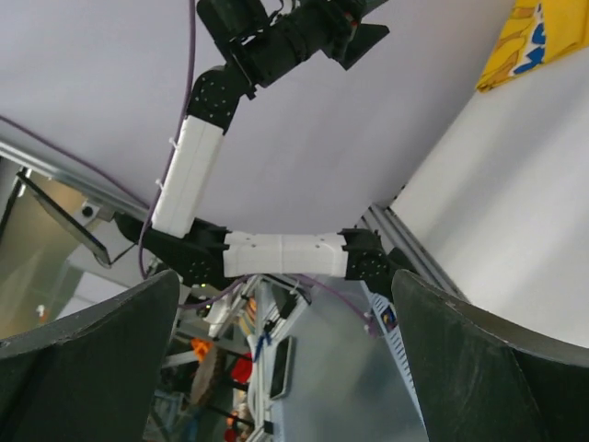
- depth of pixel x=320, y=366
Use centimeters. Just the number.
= 78.3
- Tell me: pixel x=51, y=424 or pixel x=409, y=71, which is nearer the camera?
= pixel x=51, y=424
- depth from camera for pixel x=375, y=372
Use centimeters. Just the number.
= 61.5
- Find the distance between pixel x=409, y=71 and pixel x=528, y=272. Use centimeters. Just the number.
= 50.7
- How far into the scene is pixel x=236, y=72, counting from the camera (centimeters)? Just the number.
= 43.3
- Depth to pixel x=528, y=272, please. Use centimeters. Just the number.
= 45.2
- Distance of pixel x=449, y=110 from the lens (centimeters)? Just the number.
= 81.7
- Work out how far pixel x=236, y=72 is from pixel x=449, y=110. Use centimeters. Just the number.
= 57.7
